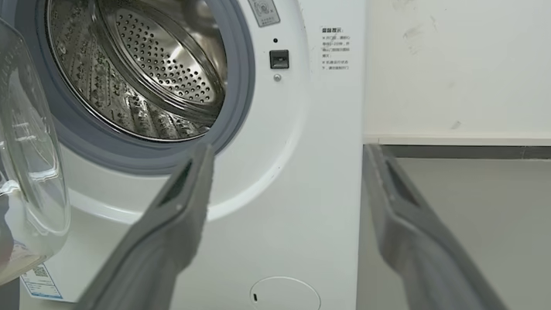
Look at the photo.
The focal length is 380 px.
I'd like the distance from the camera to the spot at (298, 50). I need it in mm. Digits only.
427
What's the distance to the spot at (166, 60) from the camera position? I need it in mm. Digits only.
858
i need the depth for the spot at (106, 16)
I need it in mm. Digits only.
822
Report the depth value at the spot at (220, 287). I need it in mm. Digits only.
640
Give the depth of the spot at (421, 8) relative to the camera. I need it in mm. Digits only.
903
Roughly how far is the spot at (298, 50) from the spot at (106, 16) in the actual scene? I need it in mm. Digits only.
588
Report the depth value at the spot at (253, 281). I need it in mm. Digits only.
619
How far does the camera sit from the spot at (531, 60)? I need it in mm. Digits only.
926
